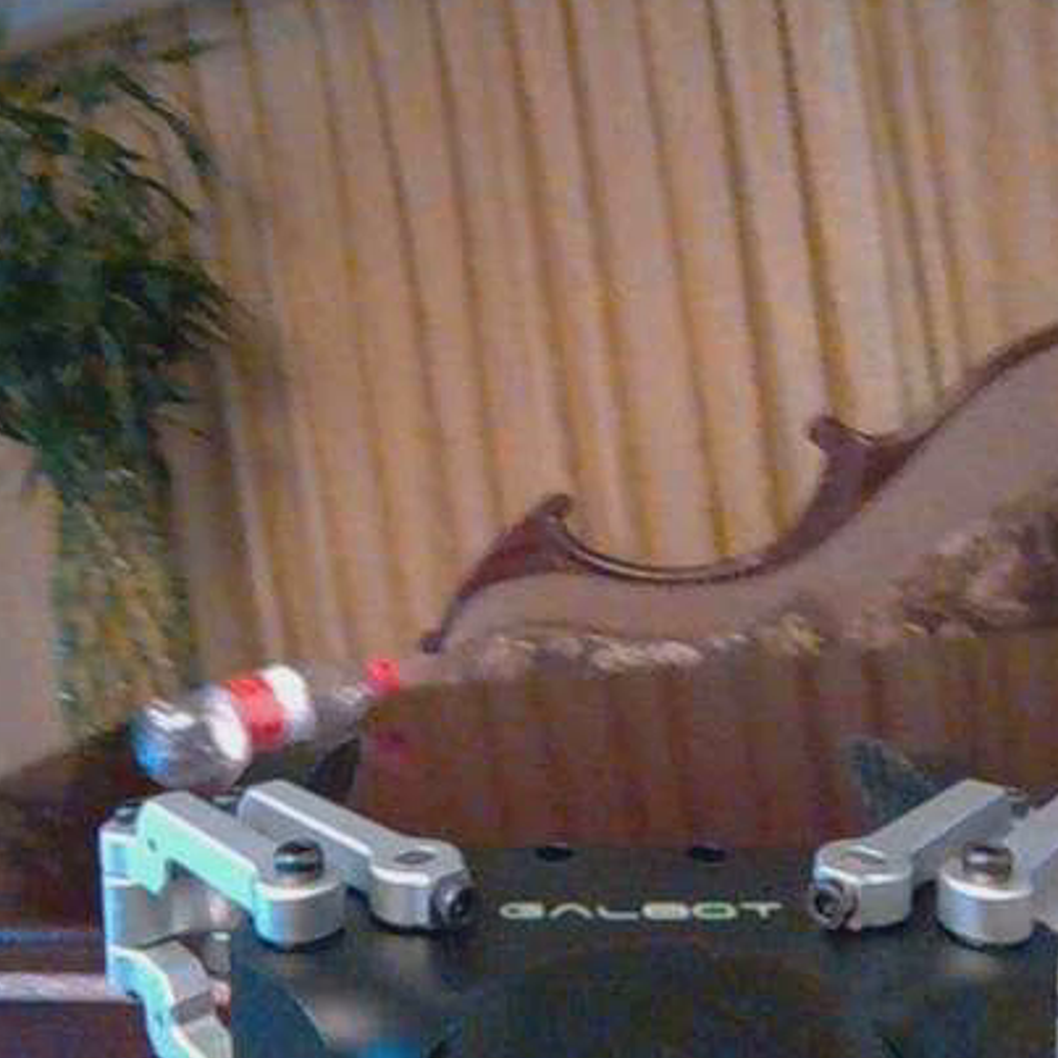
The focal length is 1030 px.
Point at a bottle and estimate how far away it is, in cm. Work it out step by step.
Location: (195, 741)
Edges: (136, 760), (400, 682)
Size in the image = √((400 − 136)² + (760 − 682)²) = 275 px
True size ≈ 21.2 cm
Depth = focal length × true size / size in the image = 1030 × 21.2 / 275 = 79.4 cm
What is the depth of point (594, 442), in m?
2.631
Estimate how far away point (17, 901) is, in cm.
59.5
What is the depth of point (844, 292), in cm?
239.4
